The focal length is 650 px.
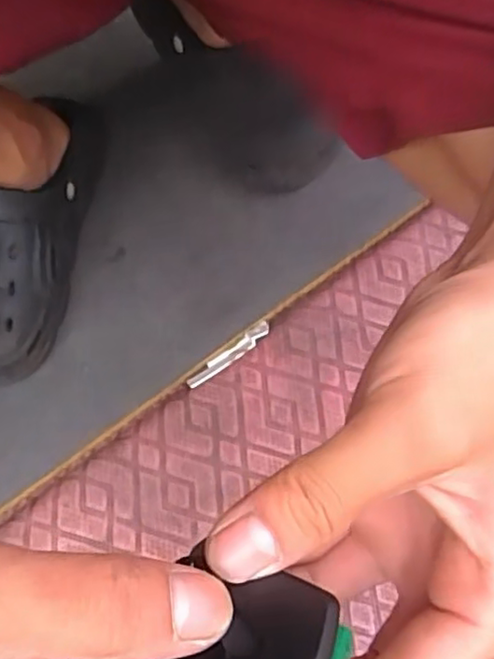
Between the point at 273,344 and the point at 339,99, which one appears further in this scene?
the point at 273,344

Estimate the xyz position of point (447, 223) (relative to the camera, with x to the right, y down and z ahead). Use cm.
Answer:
(18.7, -9.8, 61.7)

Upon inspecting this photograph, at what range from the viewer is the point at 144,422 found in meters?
0.562

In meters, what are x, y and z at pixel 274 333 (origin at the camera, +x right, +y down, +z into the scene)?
(0.024, 0.004, 0.580)

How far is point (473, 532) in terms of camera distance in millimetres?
165

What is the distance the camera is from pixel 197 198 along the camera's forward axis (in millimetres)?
628

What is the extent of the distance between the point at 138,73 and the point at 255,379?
340 mm

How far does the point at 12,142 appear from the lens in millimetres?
515

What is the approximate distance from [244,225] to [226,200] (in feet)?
0.103

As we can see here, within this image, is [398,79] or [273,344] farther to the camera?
[273,344]

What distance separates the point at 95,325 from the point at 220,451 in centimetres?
16.6

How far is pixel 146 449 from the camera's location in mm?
551

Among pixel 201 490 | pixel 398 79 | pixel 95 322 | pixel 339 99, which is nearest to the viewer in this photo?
pixel 398 79

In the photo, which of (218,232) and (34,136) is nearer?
(34,136)

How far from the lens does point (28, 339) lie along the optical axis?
0.553m

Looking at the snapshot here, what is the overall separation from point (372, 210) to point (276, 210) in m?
0.089

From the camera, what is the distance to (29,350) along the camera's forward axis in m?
0.563

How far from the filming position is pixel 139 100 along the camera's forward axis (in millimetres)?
665

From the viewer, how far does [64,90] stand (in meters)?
0.681

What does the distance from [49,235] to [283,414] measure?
0.253 meters

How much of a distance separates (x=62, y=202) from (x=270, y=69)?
228 mm

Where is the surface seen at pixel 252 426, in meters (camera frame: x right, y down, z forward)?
(0.005, 0.083, 0.553)

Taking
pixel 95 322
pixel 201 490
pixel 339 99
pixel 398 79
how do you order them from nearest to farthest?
1. pixel 398 79
2. pixel 339 99
3. pixel 201 490
4. pixel 95 322
